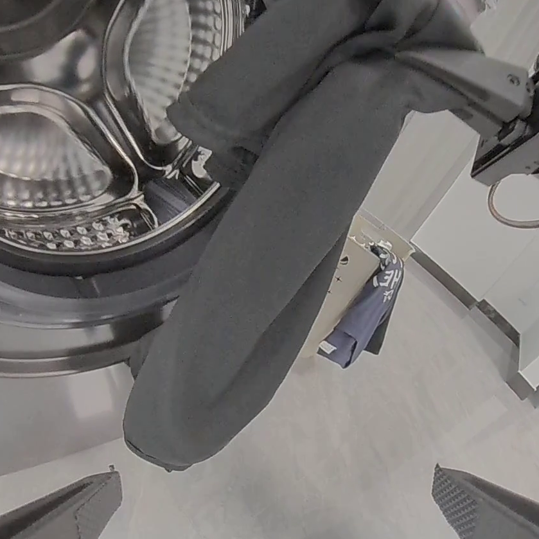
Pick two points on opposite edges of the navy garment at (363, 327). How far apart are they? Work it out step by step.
True size: about 25.8 cm
Endpoints: (336, 364), (403, 275)
Size in pixels = sqrt((403 - 336)^2 + (364 - 275)^2) = 111 px
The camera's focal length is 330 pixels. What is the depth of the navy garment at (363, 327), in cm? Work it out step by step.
Depth = focal length * true size / size in pixels = 330 * 25.8 / 111 = 76.7 cm
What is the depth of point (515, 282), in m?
2.02
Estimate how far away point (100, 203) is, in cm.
51.8
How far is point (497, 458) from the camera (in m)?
1.05
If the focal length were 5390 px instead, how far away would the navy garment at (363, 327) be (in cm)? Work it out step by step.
Depth = focal length * true size / size in pixels = 5390 * 25.8 / 111 = 1252.8 cm
